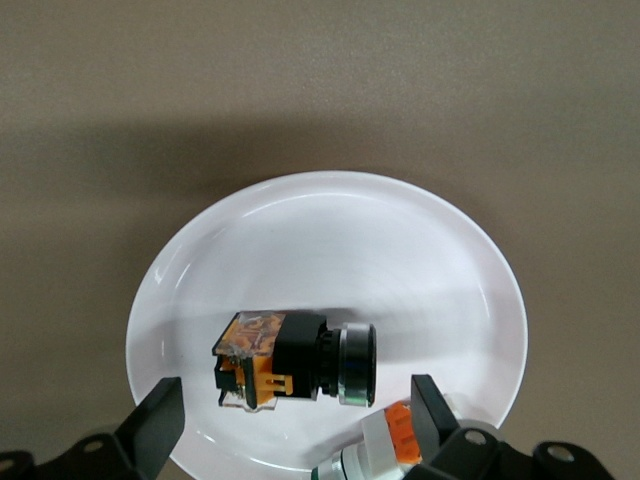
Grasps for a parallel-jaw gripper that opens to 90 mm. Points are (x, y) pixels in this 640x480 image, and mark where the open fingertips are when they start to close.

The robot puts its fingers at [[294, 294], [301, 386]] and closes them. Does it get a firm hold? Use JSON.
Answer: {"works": true}

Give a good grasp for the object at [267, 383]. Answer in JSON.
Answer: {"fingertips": [[210, 362], [381, 300]]}

